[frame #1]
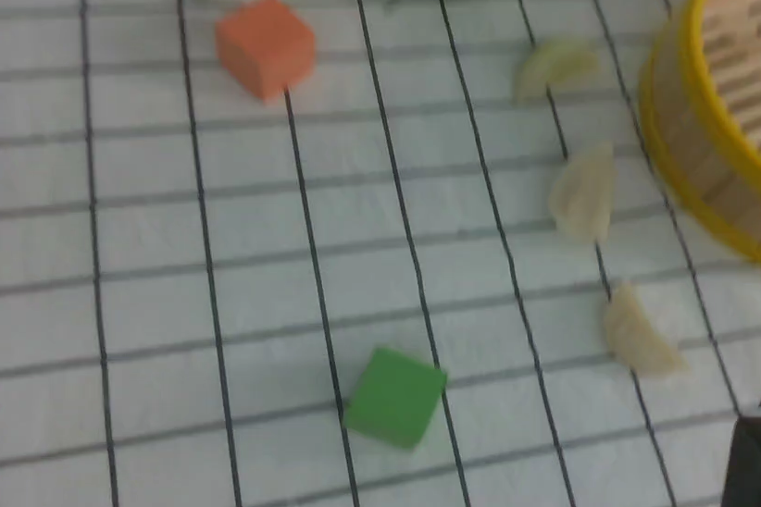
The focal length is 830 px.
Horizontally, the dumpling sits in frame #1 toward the right.
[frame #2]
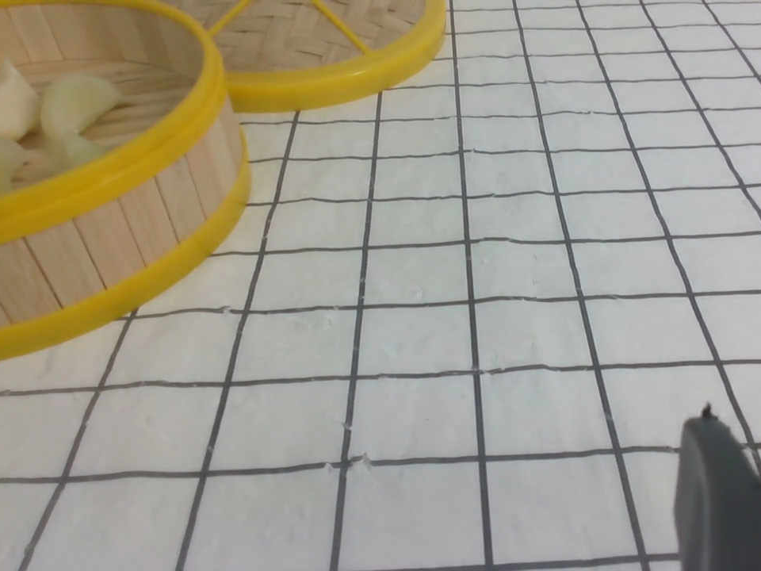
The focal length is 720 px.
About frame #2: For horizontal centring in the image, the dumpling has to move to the right.
